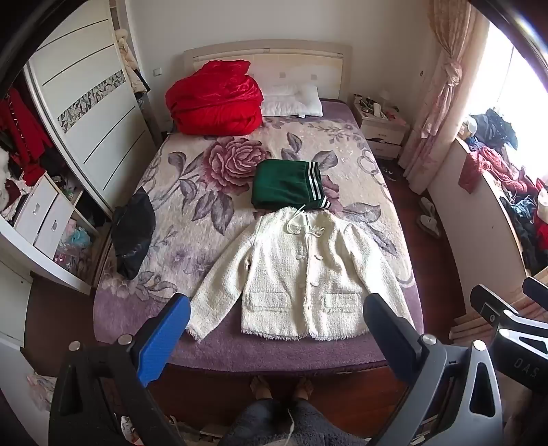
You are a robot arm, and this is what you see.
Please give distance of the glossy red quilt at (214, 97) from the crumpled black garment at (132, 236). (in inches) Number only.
37.6
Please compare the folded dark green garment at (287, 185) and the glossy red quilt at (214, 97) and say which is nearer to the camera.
folded dark green garment
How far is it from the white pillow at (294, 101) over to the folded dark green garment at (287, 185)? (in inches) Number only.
36.3
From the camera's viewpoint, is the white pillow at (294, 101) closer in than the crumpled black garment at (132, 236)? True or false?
false
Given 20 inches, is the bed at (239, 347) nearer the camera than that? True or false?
false
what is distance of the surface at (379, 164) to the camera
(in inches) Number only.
68.1
